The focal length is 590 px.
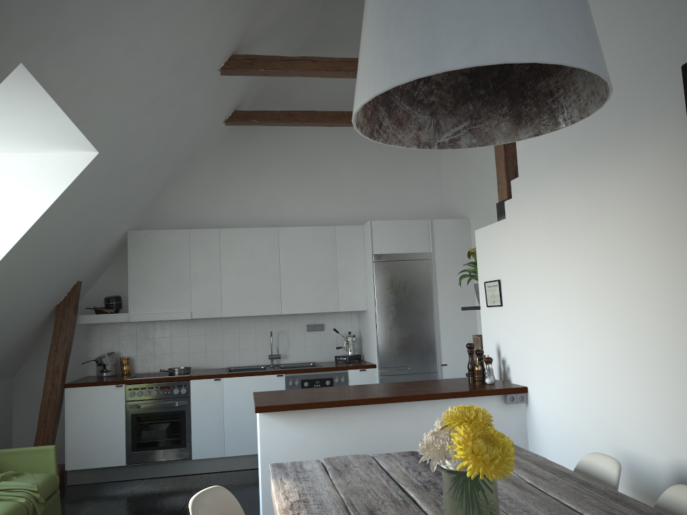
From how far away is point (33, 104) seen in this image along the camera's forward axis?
3098mm

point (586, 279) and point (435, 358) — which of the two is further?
point (435, 358)

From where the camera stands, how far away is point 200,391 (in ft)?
18.4

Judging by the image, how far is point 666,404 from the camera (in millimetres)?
2484

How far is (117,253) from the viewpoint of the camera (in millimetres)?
6213

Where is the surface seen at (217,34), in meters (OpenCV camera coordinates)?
(-0.93, -1.65, 4.39)

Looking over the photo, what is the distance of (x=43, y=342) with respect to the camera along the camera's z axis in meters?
6.13

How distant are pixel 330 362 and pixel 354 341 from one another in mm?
345

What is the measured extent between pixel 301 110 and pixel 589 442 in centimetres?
493

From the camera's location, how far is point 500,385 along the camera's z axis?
3.81 metres

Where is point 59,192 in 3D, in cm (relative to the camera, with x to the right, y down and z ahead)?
(-188, -43, 395)

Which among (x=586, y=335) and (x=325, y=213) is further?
(x=325, y=213)

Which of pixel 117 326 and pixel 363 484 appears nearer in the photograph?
pixel 363 484

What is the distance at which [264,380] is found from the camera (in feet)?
18.8

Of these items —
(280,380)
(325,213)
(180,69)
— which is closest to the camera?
(180,69)

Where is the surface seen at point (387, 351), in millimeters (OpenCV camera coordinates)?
(437, 931, 5915)

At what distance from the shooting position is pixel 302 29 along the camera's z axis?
639 centimetres

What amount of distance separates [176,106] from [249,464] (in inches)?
131

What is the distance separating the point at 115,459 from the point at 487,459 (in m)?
4.83

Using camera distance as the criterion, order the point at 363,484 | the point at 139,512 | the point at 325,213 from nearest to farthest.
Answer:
the point at 363,484, the point at 139,512, the point at 325,213

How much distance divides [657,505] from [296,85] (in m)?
5.83

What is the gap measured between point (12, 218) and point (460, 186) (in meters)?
4.33

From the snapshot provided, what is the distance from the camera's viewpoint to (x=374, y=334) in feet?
19.5
